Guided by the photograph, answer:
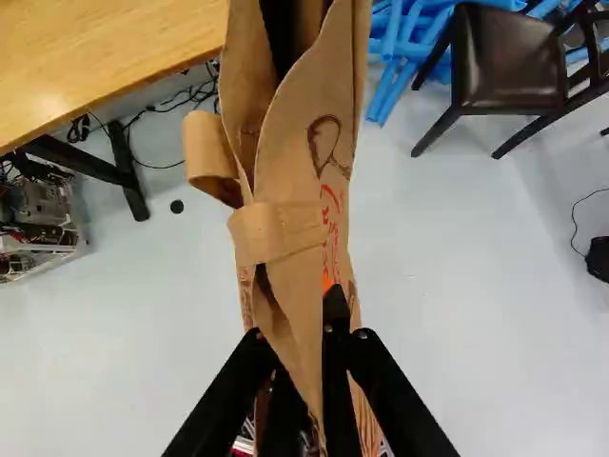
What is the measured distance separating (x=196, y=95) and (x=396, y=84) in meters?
1.097

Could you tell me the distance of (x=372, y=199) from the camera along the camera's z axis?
3.886ft

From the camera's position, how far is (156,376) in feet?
3.711

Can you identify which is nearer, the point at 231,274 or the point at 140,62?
the point at 140,62

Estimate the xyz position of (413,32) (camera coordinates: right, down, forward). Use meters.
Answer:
(0.505, -1.038, 1.128)

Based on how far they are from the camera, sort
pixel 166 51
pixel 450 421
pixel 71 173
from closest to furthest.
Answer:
1. pixel 166 51
2. pixel 450 421
3. pixel 71 173

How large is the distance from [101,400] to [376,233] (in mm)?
1646

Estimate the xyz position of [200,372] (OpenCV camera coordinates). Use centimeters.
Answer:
(-56.6, 67.3, 112.9)

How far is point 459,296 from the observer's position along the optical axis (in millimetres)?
1122

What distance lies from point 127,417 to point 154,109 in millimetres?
1648

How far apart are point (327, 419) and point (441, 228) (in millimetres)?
1255

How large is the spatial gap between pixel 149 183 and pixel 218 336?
907mm

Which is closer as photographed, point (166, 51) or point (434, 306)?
point (166, 51)

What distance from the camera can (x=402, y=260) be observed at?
1149 millimetres

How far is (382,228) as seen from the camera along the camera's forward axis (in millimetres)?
1169

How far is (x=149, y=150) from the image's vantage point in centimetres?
126.2

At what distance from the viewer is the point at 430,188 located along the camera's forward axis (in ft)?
3.866

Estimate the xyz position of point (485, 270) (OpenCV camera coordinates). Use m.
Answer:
(0.859, 0.164, 1.129)

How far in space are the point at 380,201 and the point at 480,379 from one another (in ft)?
3.240

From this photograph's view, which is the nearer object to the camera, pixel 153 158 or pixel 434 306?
pixel 434 306

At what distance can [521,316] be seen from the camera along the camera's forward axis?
110.1 centimetres

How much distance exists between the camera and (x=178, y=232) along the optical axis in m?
1.208

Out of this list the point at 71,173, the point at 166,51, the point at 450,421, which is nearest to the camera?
the point at 166,51
